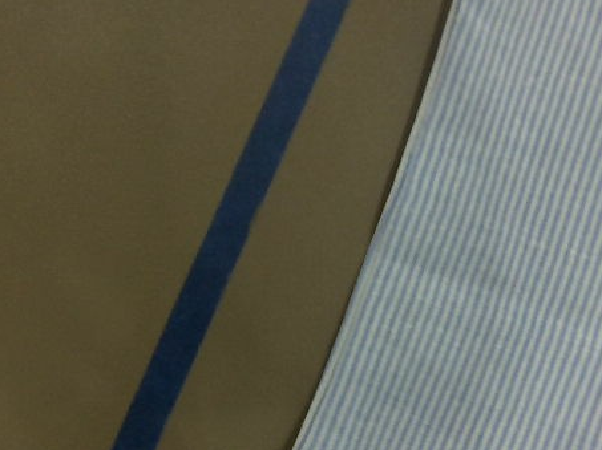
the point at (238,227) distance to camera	15.6 centimetres
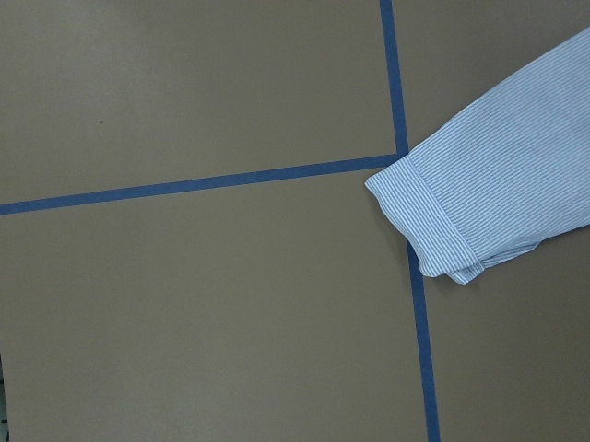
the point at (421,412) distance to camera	36.3 centimetres
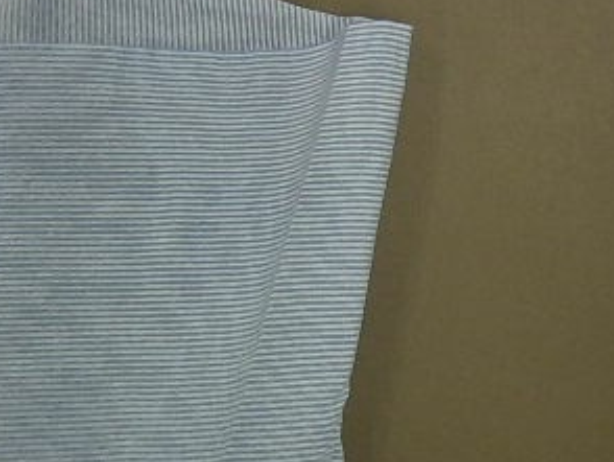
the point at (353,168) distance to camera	38.2 centimetres
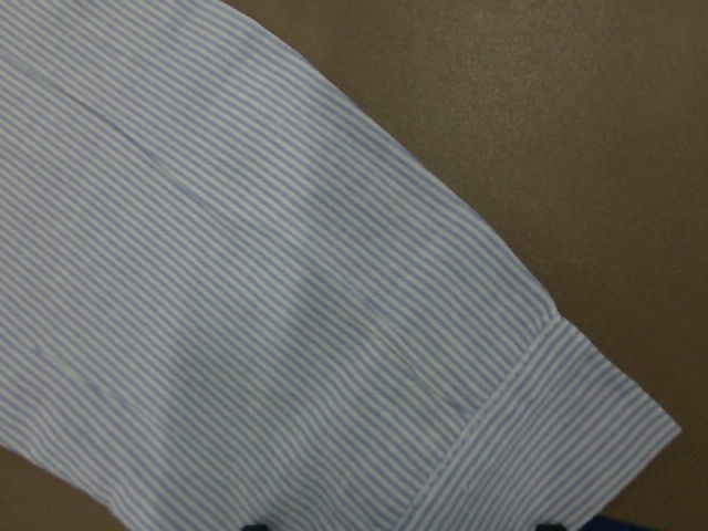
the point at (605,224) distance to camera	14.2 centimetres
